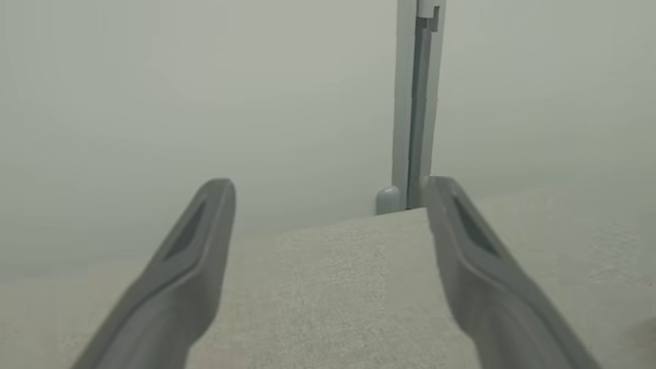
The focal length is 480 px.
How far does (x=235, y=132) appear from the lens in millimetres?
628

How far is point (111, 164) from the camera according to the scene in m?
0.594

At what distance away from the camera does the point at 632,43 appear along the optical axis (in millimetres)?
762

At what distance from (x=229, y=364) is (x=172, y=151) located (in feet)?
1.282

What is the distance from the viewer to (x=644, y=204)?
17.04 inches

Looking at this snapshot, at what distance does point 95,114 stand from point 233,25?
0.193 m

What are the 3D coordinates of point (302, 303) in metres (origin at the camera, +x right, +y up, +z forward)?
(-0.016, -0.077, 0.315)

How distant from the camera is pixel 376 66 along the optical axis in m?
0.654

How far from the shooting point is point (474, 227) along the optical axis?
0.093 m

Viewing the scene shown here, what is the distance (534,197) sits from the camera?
0.444 m

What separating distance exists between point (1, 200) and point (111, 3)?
10.48 inches

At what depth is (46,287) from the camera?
1.153 feet

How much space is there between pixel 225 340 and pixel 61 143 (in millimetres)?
397

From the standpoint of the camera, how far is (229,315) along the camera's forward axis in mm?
311

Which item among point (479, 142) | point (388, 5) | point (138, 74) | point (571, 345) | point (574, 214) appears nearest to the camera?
point (571, 345)

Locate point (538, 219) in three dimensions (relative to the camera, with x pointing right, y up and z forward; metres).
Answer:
(0.180, -0.030, 0.404)

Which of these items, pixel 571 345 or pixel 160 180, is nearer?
pixel 571 345

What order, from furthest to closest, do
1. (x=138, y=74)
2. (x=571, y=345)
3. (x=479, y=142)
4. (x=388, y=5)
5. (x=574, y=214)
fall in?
(x=479, y=142)
(x=388, y=5)
(x=138, y=74)
(x=574, y=214)
(x=571, y=345)

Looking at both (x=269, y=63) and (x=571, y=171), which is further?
(x=571, y=171)

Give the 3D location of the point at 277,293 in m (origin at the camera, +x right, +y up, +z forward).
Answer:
(-0.033, -0.072, 0.326)

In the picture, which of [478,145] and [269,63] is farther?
[478,145]

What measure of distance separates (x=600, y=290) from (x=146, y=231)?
53.1cm

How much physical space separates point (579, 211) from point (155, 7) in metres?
0.492
